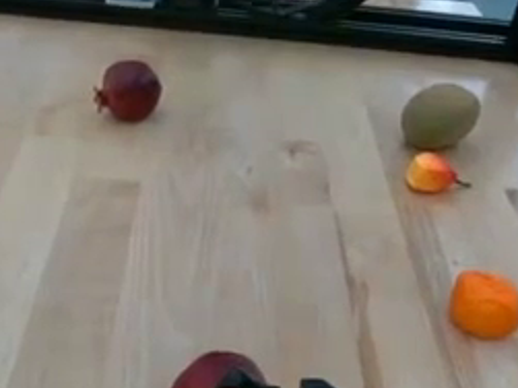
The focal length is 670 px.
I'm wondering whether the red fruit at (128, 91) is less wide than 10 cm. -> yep
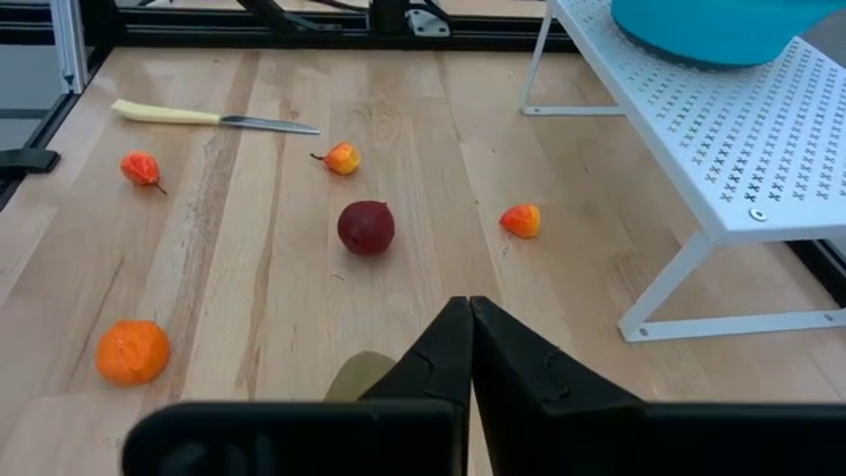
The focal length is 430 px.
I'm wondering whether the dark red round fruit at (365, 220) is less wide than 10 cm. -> yep
